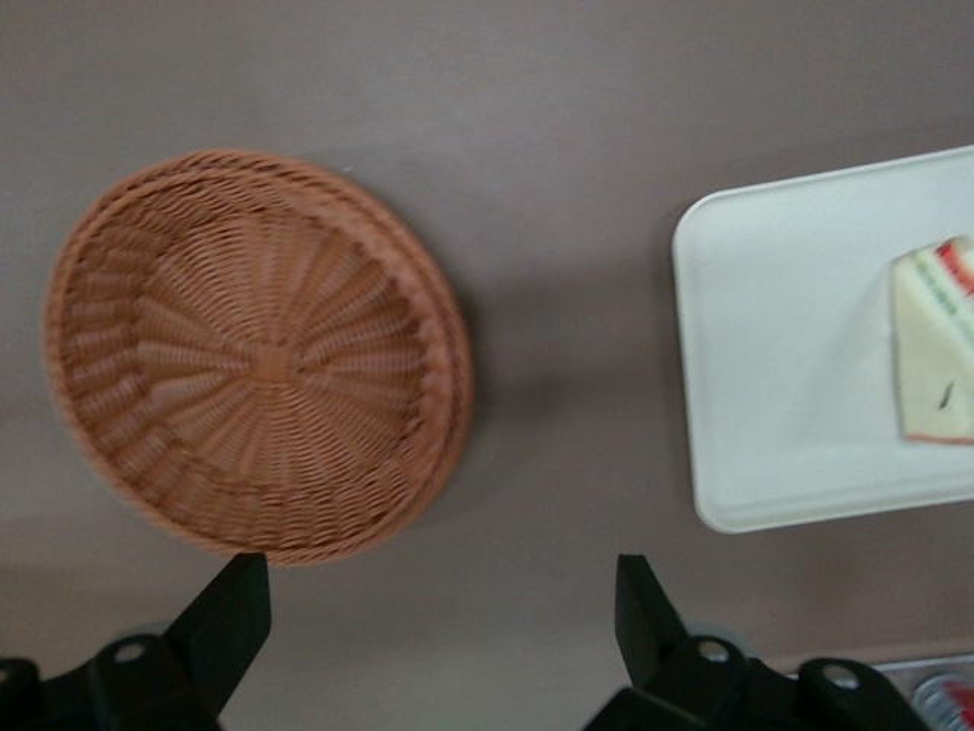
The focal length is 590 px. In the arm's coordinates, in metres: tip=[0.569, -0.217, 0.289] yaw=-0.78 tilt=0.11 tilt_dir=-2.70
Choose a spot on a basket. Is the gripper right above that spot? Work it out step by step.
Basket: pixel (253, 351)
Going straight down, the gripper lands at: (487, 340)
Gap right in the image ≈ -0.172 m
Gap up in the image ≈ -0.004 m
Image right, in the arm's axes = (cos(yaw), sin(yaw)) = (cos(-0.78), sin(-0.78)) = (0.711, -0.703)
Image up, in the arm's axes = (-sin(yaw), cos(yaw)) = (0.703, 0.711)
Move = gap right * image right + gap up * image up = -0.172 * (0.711, -0.703) + (-0.004) * (0.703, 0.711) = (-0.125, 0.118) m
Target = tip + move = (0.569, -0.217) + (-0.125, 0.118) = (0.444, -0.099) m
Distance to move = sqrt((-0.125)^2 + 0.118^2) = 0.172 m
Lined up (within 0.02 m)? 0.172 >= 0.02, so no
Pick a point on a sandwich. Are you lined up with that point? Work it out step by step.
Sandwich: pixel (941, 341)
Going straight down, the gripper lands at: (487, 340)
Gap right in the image ≈ 0.320 m
Gap up in the image ≈ 0.003 m
Image right, in the arm's axes = (cos(yaw), sin(yaw)) = (cos(-0.78), sin(-0.78)) = (0.711, -0.703)
Image up, in the arm's axes = (-sin(yaw), cos(yaw)) = (0.703, 0.711)
Move = gap right * image right + gap up * image up = 0.320 * (0.711, -0.703) + 0.003 * (0.703, 0.711) = (0.230, -0.223) m
Target = tip + move = (0.569, -0.217) + (0.230, -0.223) = (0.799, -0.440) m
Distance to move = sqrt(0.230^2 + (-0.223)^2) = 0.320 m
Lined up (within 0.02 m)? 0.320 >= 0.02, so no
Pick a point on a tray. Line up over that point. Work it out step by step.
Tray: pixel (761, 367)
Going straight down, the gripper lands at: (487, 340)
Gap right in the image ≈ 0.206 m
Gap up in the image ≈ -0.022 m
Image right, in the arm's axes = (cos(yaw), sin(yaw)) = (cos(-0.78), sin(-0.78)) = (0.711, -0.703)
Image up, in the arm's axes = (-sin(yaw), cos(yaw)) = (0.703, 0.711)
Move = gap right * image right + gap up * image up = 0.206 * (0.711, -0.703) + (-0.022) * (0.703, 0.711) = (0.131, -0.160) m
Target = tip + move = (0.569, -0.217) + (0.131, -0.160) = (0.700, -0.377) m
Distance to move = sqrt(0.131^2 + (-0.160)^2) = 0.207 m
Already lined up (within 0.02 m)? 0.207 >= 0.02, so no
